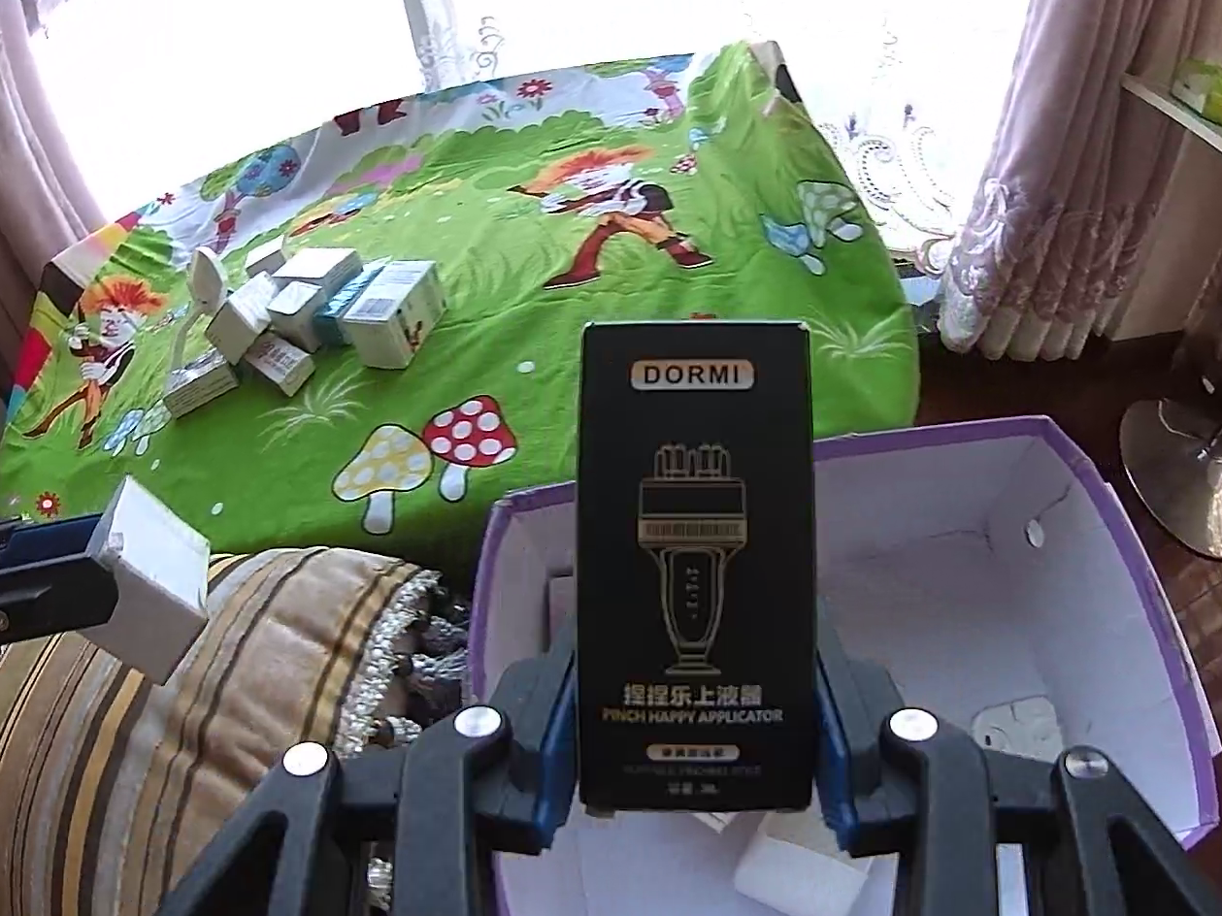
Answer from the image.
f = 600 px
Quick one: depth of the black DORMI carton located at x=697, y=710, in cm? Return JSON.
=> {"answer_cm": 8.7}
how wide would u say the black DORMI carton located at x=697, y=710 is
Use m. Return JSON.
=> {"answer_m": 0.037}
